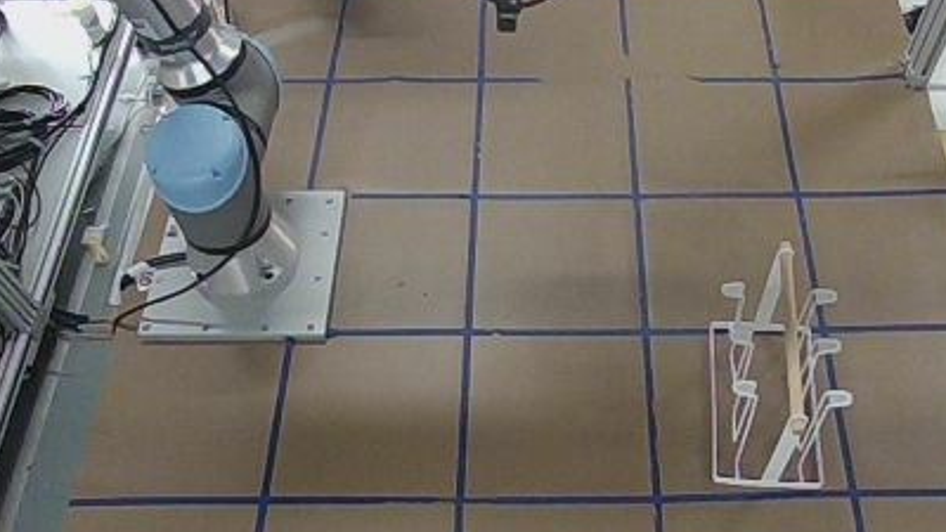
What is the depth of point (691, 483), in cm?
107.0
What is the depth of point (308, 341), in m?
1.176
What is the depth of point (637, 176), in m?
1.315
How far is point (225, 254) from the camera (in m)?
1.131
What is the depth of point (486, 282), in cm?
122.1
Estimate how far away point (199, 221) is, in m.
1.070
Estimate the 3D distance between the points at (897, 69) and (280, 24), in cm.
102.1
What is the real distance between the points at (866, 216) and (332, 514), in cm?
85.5
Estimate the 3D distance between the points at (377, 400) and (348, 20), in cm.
74.7
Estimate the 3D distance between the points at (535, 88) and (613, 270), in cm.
37.6
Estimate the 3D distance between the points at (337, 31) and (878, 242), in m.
0.947
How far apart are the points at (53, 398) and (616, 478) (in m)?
1.591
